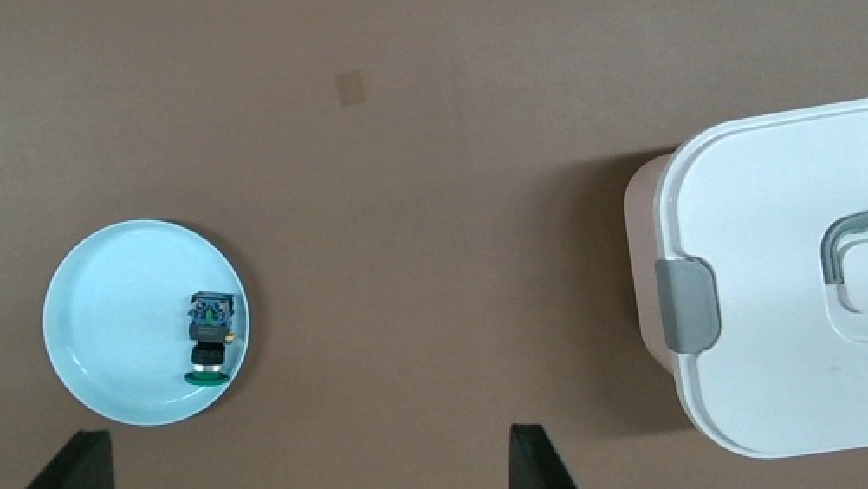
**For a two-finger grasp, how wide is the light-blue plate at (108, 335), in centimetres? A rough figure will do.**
18 cm.

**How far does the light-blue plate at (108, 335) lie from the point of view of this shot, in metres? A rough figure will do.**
0.61 m.

